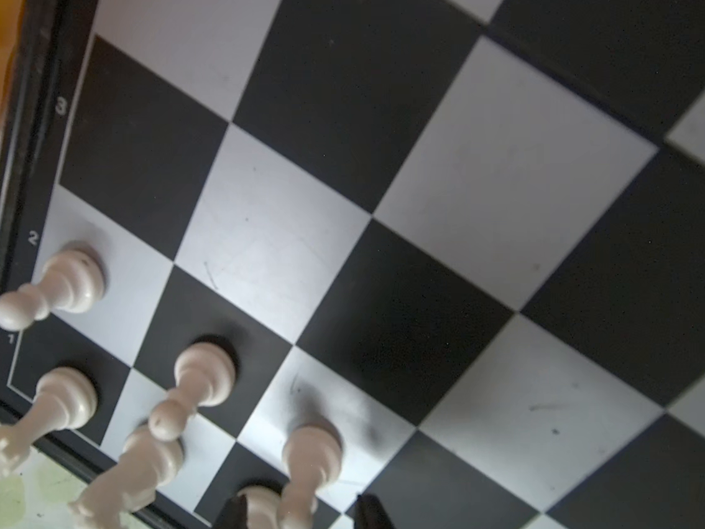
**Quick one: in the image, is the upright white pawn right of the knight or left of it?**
Right.

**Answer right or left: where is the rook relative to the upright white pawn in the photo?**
Left.

